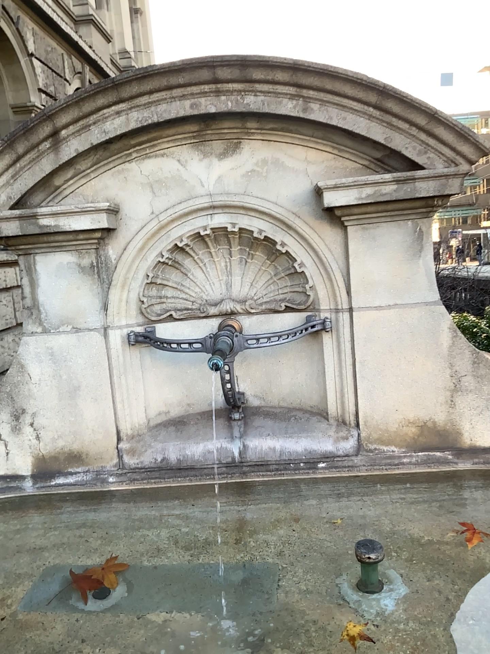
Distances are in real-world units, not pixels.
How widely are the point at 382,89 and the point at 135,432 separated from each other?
60.1 inches

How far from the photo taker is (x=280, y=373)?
83.6 inches

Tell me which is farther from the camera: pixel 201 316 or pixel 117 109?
pixel 201 316

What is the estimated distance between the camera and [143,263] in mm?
2018

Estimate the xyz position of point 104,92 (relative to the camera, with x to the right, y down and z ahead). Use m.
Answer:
(-0.46, -0.75, 1.79)

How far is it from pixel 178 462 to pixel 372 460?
0.73 meters

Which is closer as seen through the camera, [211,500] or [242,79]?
[242,79]

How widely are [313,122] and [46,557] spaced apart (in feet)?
6.21

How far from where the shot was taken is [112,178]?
1.96 m

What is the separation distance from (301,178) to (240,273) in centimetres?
42

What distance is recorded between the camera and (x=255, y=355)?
7.01ft

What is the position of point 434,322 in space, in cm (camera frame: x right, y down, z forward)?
(68, 1, 195)

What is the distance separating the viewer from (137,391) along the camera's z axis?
210 centimetres

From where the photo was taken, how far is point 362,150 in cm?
185

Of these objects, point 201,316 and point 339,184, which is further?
point 201,316

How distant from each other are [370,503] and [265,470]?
1.31 ft

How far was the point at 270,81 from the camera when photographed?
5.59ft

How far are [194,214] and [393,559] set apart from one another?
4.24 ft

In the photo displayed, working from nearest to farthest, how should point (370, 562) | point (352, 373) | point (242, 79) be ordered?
1. point (370, 562)
2. point (242, 79)
3. point (352, 373)

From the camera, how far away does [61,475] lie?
2.12 m

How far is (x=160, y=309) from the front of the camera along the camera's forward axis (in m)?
2.10

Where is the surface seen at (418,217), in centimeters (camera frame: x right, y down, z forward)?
(60, -35, 186)

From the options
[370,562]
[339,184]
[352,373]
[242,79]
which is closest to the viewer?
[370,562]
